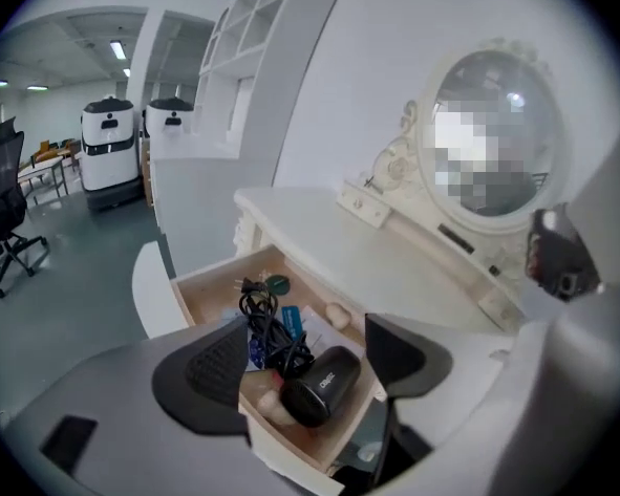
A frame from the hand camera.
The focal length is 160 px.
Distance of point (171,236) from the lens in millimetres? Roughly 613mm
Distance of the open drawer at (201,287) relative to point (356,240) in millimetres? Roughly 335mm
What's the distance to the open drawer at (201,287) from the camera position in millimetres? Roughly 242mm
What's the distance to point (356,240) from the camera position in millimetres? Roughly 368mm
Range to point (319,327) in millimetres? Roughly 310mm
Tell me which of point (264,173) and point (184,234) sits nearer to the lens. Point (184,234)
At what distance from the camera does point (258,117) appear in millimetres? Roughly 561mm
